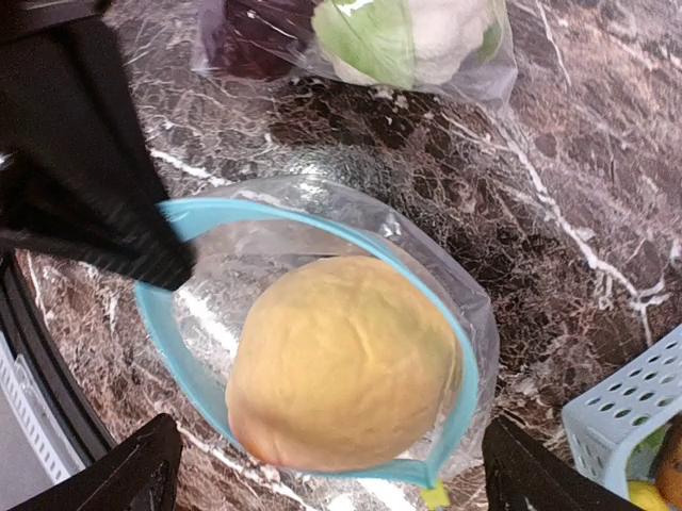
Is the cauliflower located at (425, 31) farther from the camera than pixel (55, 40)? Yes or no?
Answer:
yes
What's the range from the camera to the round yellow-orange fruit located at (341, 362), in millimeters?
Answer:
91 millimeters
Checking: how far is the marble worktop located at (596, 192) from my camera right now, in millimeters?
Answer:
182 millimeters
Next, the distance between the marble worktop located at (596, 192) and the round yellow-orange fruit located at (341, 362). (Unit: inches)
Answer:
7.7 inches
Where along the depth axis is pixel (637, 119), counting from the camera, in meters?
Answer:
0.179 meters
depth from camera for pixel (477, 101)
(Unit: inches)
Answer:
8.1 inches
